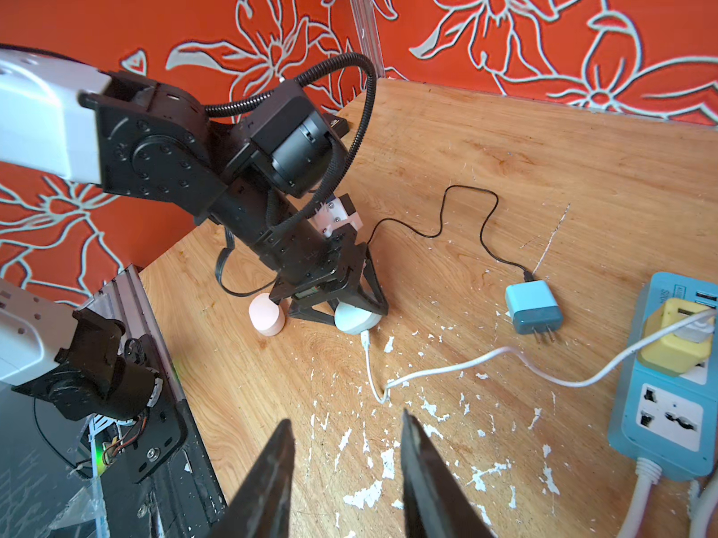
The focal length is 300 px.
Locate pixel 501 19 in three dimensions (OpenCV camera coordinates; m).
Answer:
(0.251, -0.409, 0.530)

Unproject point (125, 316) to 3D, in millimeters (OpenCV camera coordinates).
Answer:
(-410, 77, 517)

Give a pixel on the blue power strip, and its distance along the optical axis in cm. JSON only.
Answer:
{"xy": [667, 405], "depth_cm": 24.3}

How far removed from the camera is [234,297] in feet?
1.557

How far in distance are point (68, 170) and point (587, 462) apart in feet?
1.422

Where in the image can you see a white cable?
(439, 370)

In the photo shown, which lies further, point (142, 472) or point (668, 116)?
point (668, 116)

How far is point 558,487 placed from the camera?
0.256 metres

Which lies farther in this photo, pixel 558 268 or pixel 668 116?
pixel 668 116

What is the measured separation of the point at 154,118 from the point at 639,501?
1.342 feet

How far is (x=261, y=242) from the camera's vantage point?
260 millimetres

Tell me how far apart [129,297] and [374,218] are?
0.468m

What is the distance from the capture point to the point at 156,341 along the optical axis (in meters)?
0.467

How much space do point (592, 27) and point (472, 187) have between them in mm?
281

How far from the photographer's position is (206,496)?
32.1 centimetres

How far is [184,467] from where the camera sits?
0.344 m

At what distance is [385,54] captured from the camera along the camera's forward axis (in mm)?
760

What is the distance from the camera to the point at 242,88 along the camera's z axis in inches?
24.32

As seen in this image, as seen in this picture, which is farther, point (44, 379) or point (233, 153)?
point (44, 379)

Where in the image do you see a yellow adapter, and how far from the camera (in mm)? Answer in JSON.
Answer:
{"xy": [672, 345], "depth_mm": 227}
